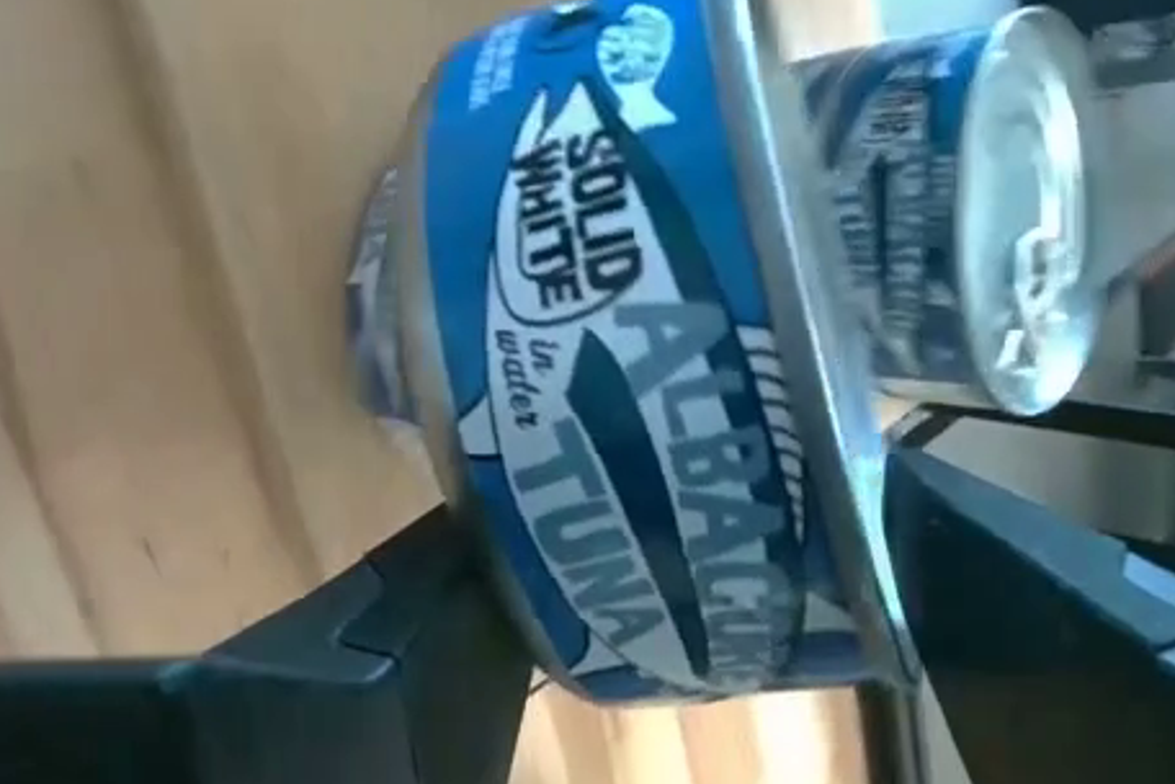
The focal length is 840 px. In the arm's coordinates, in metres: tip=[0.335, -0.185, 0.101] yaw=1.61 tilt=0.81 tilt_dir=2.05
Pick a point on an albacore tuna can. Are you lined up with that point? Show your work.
Albacore tuna can: pixel (635, 318)
Spot straight below the gripper: (355, 407)
Error right in the picture ≈ -0.031 m (measured in the arm's xy plane; from this camera angle, the point appears right of the landing spot)
Error up in the picture ≈ 0.022 m
Picture right, in the arm's axes = (cos(yaw), sin(yaw)) = (cos(1.61), sin(1.61)) = (-0.039, 0.999)
Picture up, in the arm's axes = (-sin(yaw), cos(yaw)) = (-0.999, -0.039)
Move = error right × picture right + error up × picture up = -0.031 × (-0.039, 0.999) + 0.022 × (-0.999, -0.039) = (-0.021, -0.032) m
Target = tip + move = (0.335, -0.185) + (-0.021, -0.032) = (0.314, -0.217) m
Distance to move = √((-0.021)² + (-0.032)²) = 0.038 m
Lined up (within 0.02 m)? 0.038 ≥ 0.02, so no
